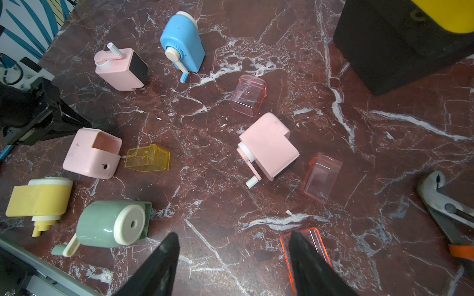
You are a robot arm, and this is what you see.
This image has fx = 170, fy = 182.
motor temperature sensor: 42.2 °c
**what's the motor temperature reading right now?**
42.2 °c

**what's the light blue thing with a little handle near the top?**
a hand-crank pencil sharpener

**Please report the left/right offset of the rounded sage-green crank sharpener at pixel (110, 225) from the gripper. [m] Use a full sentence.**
With respect to the gripper tips, the lateral displacement of the rounded sage-green crank sharpener at pixel (110, 225) is 0.160 meters left.

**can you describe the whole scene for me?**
several crank pencil sharpeners in pink, blue, yellow and green are spread over a dark reddish marbled surface, with some see-through plastic drawers lying among them. a black gripper reaches in from the left, and a black container with yellow on top sits at the upper right. two dark gripper fingers show at the bottom edge.

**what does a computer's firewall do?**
it filters network traffic to block unwanted connections.

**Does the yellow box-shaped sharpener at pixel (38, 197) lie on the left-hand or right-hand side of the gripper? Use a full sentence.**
In this image, the yellow box-shaped sharpener at pixel (38, 197) sits on the gripper's left.

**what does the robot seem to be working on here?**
handling pencil sharpeners and their drawers

